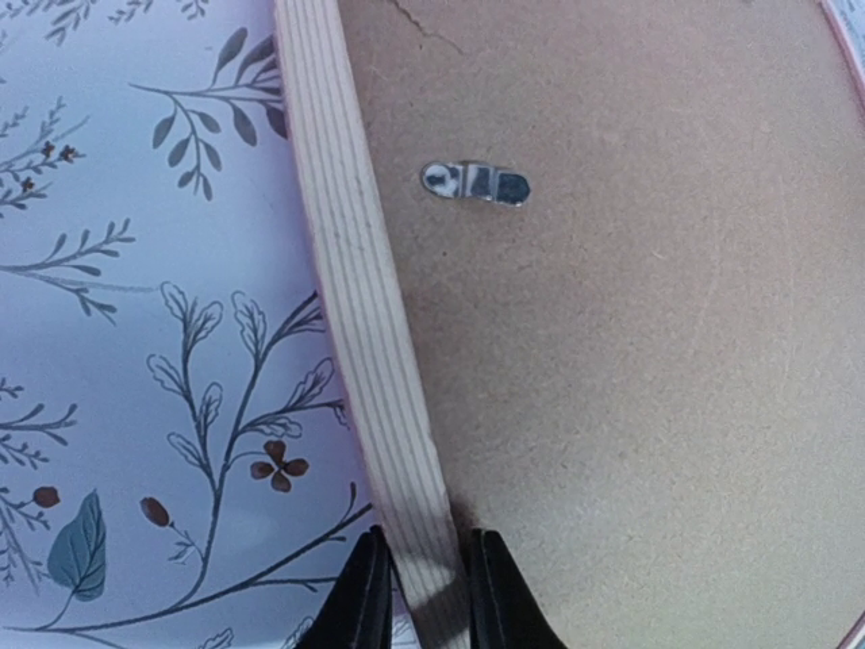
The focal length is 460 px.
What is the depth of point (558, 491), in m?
0.107
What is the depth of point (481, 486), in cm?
10.3
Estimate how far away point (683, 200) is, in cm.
11.7
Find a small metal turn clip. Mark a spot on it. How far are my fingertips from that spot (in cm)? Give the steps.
Where the fingertips would meet: at (430, 551), depth ≈ 9.4 cm
Small metal turn clip: at (481, 181), depth ≈ 10.0 cm
Forward = object depth - fingertip depth = 10.0 - 9.4 = 0.6 cm
Right of the fingertips ≈ 1.2 cm
Down from the fingertips ≈ -8.2 cm
Straight-line distance = sqrt(forward^2 + right^2 + down^2) = sqrt(0.6^2 + 1.2^2 + (-8.2)^2) = 8.3 cm
